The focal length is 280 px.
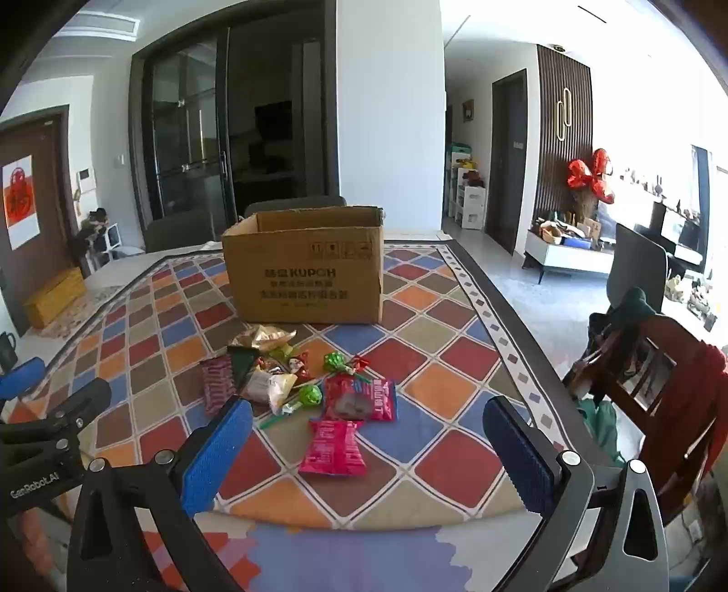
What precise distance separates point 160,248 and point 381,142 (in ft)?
4.029

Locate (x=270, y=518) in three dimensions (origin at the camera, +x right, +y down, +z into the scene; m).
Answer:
(-0.082, 0.171, 0.178)

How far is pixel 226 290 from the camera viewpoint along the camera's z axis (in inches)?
21.28

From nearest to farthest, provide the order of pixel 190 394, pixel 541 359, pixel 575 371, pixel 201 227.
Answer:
1. pixel 190 394
2. pixel 541 359
3. pixel 575 371
4. pixel 201 227

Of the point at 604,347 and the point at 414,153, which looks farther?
the point at 414,153

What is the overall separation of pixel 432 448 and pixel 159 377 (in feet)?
1.235

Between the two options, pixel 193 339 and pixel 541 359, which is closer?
pixel 541 359

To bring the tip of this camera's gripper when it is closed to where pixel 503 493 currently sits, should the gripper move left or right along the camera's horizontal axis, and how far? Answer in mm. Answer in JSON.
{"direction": "right", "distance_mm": 119}

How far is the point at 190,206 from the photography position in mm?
1620

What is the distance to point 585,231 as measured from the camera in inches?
76.92

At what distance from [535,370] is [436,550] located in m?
0.264

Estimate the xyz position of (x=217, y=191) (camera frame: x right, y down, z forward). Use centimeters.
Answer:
(-102.3, -83.0, 157.6)

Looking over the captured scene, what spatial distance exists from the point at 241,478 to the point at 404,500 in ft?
0.491

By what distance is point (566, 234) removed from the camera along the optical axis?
75.16 inches

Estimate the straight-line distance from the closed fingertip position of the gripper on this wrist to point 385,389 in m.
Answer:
0.181

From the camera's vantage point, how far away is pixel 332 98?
1.187 m

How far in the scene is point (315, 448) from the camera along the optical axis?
0.726ft

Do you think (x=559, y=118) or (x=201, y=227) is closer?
(x=201, y=227)

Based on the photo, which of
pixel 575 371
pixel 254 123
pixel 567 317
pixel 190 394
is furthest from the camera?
pixel 254 123

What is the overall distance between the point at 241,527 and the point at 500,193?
3.853 m

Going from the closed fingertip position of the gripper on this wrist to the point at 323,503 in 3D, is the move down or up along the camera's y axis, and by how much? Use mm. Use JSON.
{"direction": "down", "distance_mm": 121}

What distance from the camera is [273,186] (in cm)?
256.8

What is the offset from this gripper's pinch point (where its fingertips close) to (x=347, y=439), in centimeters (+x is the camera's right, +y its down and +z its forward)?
(-1.9, 7.4, 10.0)

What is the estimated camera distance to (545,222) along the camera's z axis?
1.985 meters

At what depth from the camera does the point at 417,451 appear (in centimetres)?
24.0

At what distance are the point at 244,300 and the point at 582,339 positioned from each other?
6.532ft

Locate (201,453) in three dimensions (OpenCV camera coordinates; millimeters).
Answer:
(-49, 41, 65)
